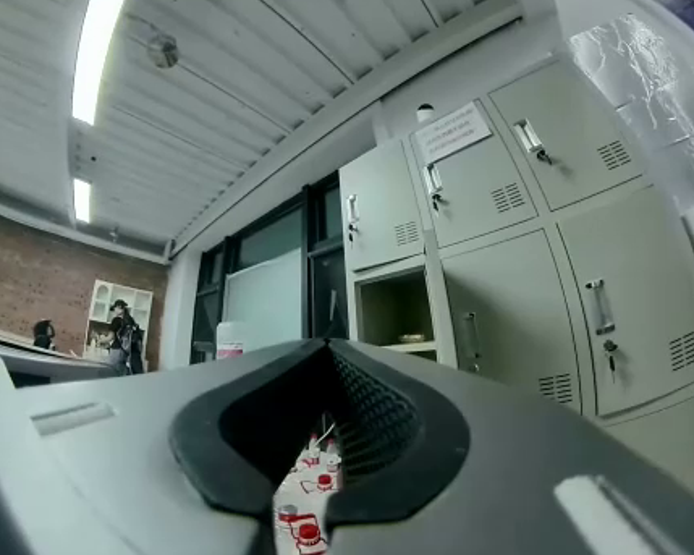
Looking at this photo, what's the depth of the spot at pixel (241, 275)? 289 cm.
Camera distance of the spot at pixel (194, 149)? 195 cm.
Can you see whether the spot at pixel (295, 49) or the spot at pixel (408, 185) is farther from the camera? The spot at pixel (295, 49).
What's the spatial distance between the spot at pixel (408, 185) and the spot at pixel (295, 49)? 141 cm.
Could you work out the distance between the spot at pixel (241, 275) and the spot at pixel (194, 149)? 156 cm.
